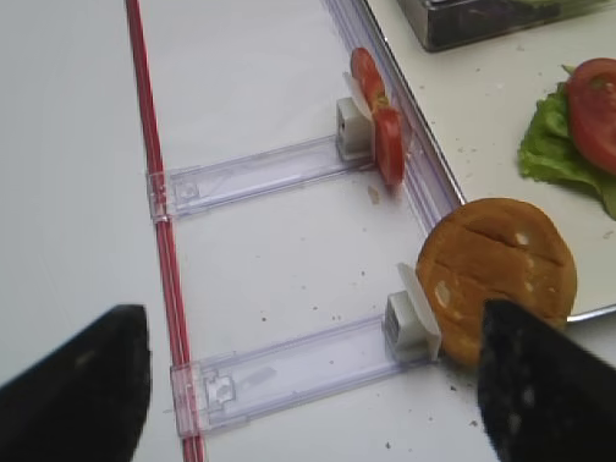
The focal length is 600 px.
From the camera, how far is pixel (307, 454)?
31.5 cm
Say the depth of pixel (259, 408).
32.9 cm
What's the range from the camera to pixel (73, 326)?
36.3 cm
